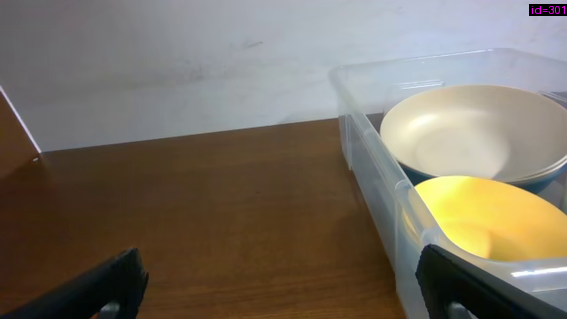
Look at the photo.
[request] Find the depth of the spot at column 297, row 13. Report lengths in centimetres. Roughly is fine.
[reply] Close to 53 centimetres.
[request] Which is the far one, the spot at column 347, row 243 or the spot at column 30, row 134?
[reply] My answer is the spot at column 30, row 134.
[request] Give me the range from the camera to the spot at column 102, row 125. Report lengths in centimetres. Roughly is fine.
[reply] That's 63 centimetres.
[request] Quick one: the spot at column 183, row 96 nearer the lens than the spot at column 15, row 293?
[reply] No.
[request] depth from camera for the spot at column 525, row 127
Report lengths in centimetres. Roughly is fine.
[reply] Somewhere near 36 centimetres.
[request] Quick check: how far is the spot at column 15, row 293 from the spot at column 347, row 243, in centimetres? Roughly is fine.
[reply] The distance is about 37 centimetres.
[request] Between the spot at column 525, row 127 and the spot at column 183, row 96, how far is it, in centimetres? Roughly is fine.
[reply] That's roughly 58 centimetres.
